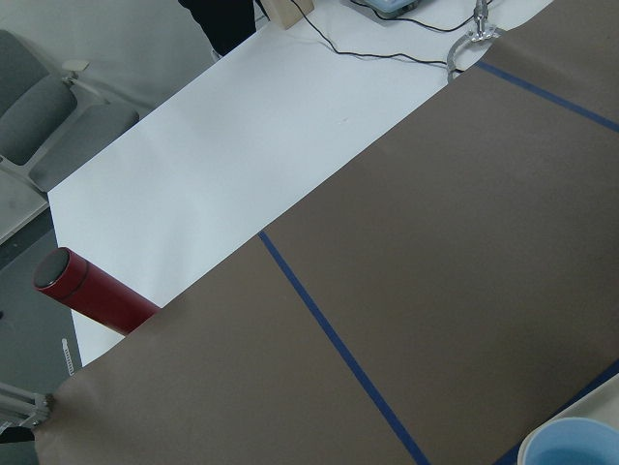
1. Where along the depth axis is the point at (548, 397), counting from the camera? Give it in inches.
Around 15.6 inches.
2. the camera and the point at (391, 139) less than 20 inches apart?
no
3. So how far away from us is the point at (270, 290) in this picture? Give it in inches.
That's 22.7 inches.
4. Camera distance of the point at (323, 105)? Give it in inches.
Estimated at 35.6 inches.
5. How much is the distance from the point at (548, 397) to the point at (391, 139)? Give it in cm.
About 37.9 centimetres, straight-line.
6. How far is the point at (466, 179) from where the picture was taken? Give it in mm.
552 millimetres from the camera.
